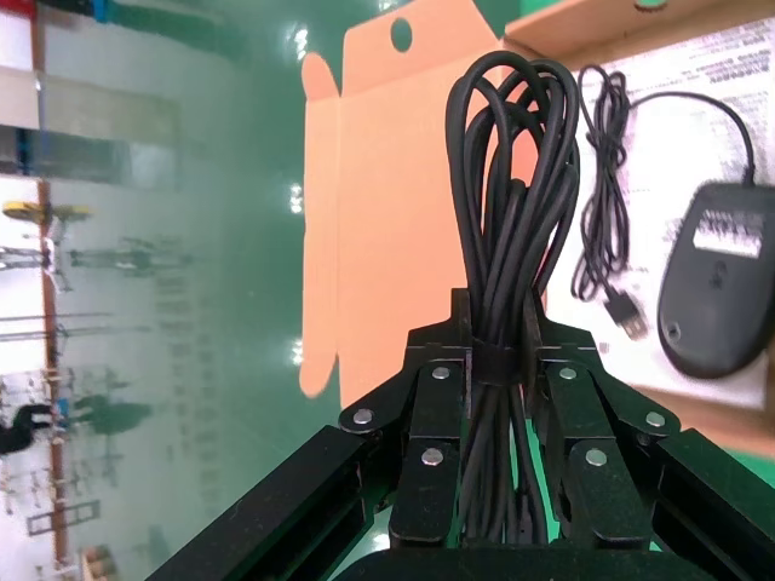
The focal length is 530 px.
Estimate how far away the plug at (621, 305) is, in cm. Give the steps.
Real span ≈ 3.6 cm
Edge pixels: (610, 287), (641, 338)
Span in pixels = √((641 − 610)² + (338 − 287)²) = 60 px
Depth = focal length × real span / span in pixels = 530 × 3.6 / 60 = 31.8 cm
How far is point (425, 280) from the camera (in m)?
0.397
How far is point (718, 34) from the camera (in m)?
0.275
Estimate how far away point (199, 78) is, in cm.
70.7
